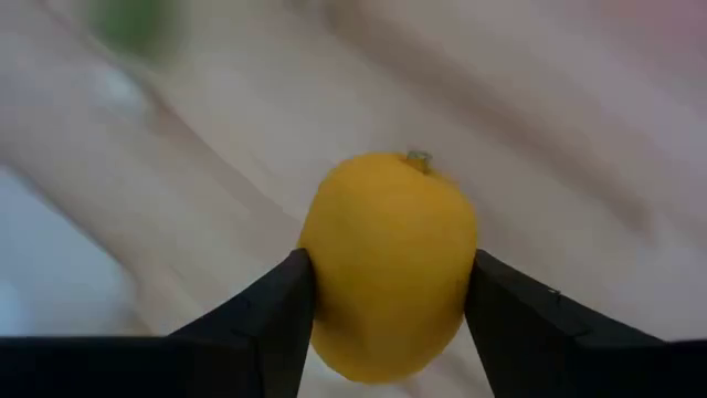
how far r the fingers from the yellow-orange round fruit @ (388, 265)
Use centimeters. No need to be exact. 2
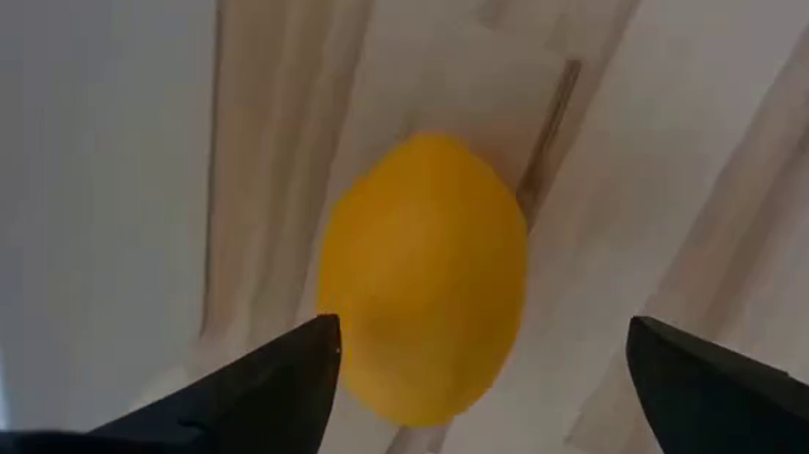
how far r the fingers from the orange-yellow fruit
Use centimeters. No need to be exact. 2
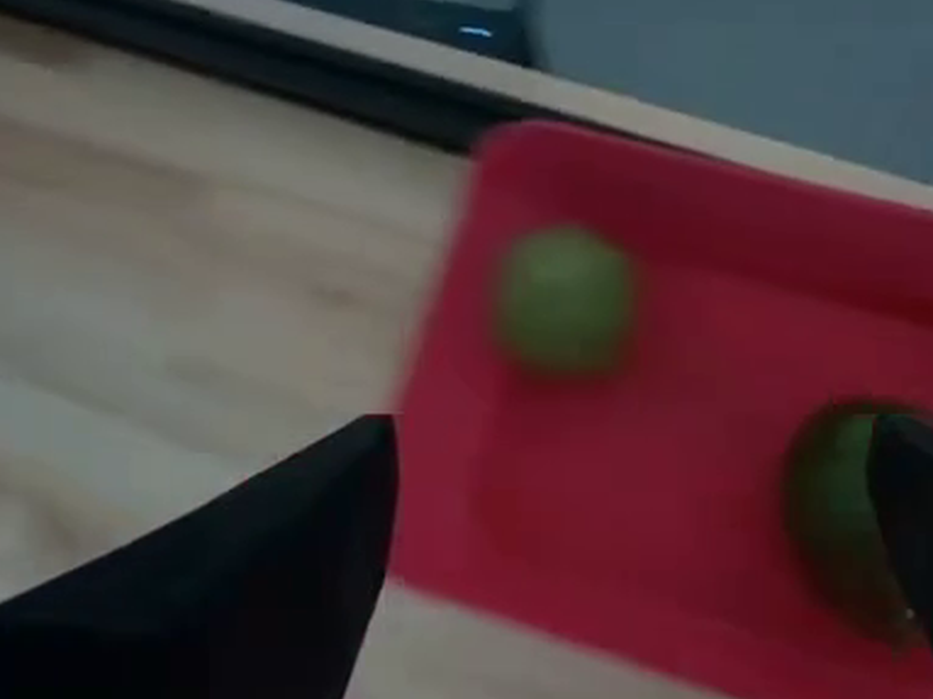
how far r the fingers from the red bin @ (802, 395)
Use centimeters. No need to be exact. 16
